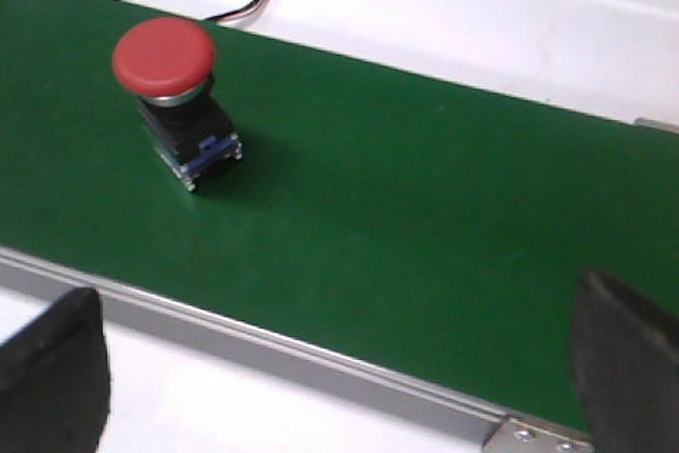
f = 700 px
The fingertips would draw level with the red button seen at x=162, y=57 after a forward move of 146 millimetres.
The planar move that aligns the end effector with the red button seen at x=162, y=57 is 64 millimetres to the left and 11 millimetres up.
